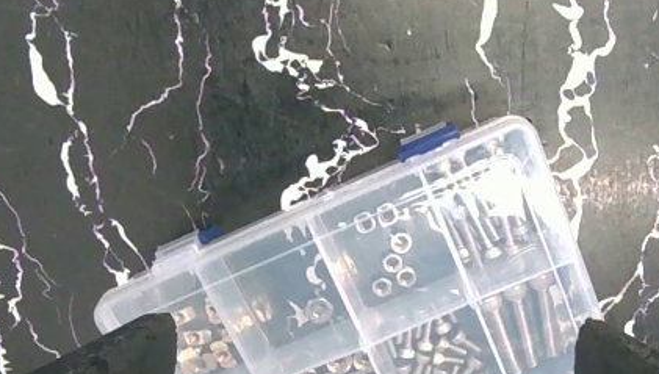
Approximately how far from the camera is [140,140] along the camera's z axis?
318 millimetres

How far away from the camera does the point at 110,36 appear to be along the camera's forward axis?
309 millimetres

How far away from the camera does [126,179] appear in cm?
32.2

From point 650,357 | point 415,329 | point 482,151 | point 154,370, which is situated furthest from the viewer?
point 415,329

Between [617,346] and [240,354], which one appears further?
[240,354]

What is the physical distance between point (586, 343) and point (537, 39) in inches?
7.81

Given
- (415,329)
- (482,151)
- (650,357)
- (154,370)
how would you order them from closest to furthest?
(650,357) < (154,370) < (482,151) < (415,329)

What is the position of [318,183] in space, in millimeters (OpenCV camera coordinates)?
(-4, -1, 320)

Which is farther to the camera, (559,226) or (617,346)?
(559,226)

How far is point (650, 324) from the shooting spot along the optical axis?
0.33 m

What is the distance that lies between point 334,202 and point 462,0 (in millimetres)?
107

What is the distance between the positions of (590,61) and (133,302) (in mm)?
228

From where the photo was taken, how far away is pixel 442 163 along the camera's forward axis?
272 millimetres

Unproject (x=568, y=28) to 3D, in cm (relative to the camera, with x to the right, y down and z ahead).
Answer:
(10.7, -7.0, 30.1)

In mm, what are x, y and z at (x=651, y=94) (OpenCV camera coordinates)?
(149, -43, 306)

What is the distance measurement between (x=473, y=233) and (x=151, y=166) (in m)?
0.15

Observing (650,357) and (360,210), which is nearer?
(650,357)

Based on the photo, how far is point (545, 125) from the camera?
0.31 meters

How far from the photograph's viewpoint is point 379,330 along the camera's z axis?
29.6cm

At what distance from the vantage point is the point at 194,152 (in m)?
0.32

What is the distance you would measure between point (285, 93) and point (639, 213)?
178 mm

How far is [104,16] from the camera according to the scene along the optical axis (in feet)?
1.01

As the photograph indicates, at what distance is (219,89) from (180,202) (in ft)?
0.18
